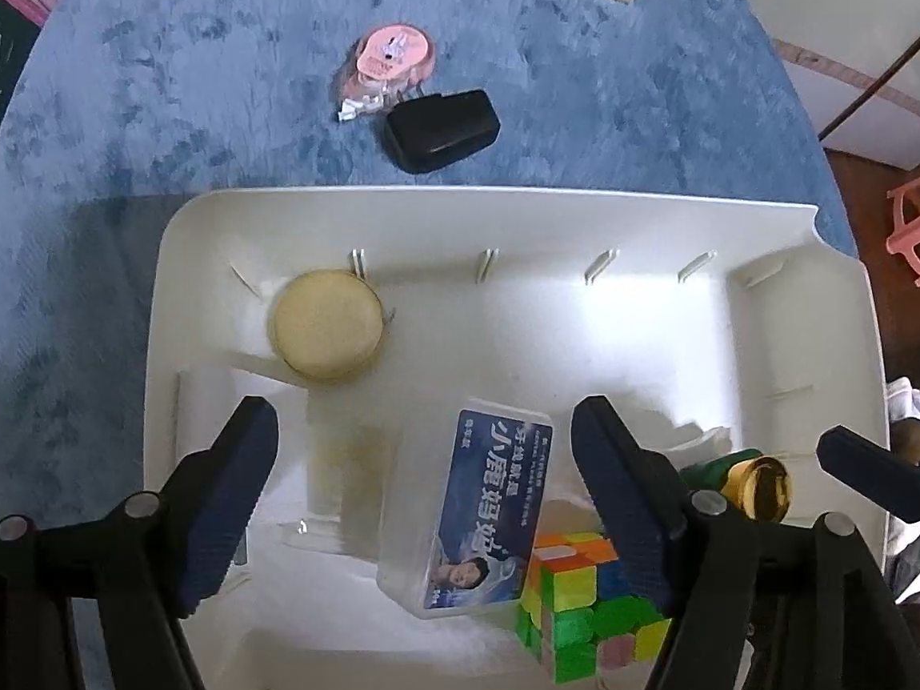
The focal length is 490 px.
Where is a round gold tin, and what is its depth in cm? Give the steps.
Location: (327, 335)
Endpoints: (272, 347), (381, 303)
Span in pixels = √((381 - 272)² + (347 - 303)²) = 118 px
True span ≈ 5.4 cm
Depth = focal length · true span / span in pixels = 490 · 5.4 / 118 = 22.4 cm
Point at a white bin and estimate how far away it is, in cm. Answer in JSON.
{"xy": [803, 253], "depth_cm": 20.2}
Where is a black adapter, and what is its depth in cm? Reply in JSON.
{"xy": [441, 129], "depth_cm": 24.6}
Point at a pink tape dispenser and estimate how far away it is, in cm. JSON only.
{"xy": [391, 61], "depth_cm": 26.6}
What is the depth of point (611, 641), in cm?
14.3
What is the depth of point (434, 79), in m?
0.281
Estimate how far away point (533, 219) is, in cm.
18.5
